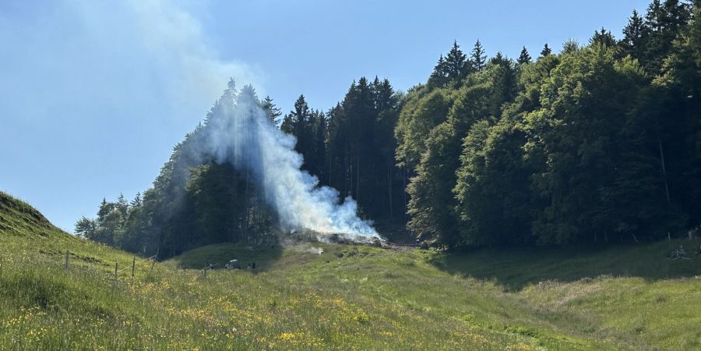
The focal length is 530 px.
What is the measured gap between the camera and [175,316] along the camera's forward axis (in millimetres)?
15922

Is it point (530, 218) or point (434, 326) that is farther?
point (530, 218)

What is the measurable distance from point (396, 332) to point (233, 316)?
6.18m

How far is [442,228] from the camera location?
68.6 m

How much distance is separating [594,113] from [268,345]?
49.0m

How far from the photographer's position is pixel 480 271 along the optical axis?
177ft

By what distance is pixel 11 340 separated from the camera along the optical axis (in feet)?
31.5

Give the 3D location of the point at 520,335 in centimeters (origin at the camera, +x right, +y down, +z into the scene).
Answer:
(839, 785, 2597)

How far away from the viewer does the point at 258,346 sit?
12.7m

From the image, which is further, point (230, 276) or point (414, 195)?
point (414, 195)

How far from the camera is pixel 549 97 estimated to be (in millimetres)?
59438

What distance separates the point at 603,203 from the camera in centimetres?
5100

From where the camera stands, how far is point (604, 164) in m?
50.9

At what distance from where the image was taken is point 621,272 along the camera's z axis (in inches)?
1591

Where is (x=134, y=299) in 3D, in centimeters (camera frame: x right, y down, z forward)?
(-695, 397, 1694)

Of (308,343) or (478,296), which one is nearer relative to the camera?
(308,343)

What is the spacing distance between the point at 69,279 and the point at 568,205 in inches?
1833

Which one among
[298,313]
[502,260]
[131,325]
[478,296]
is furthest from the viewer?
[502,260]

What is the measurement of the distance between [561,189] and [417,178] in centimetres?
2688

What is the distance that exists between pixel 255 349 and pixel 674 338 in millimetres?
23436

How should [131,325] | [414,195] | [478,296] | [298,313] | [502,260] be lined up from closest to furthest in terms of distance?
[131,325] → [298,313] → [478,296] → [502,260] → [414,195]

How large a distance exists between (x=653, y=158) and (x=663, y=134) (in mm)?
2737

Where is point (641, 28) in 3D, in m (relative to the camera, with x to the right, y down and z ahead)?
(39.64, -20.00, 71.75)
